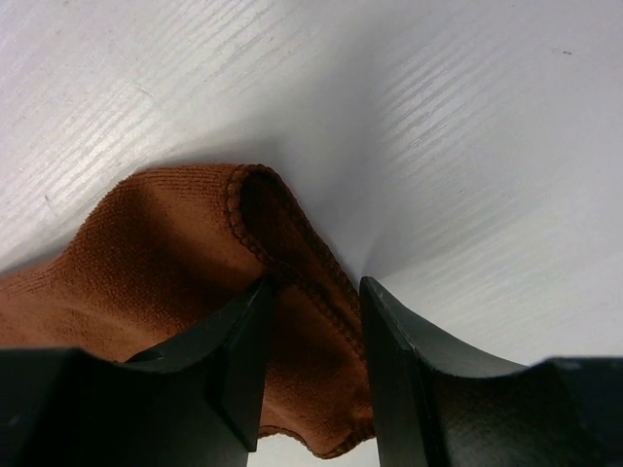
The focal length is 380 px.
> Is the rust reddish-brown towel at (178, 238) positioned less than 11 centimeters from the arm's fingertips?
yes
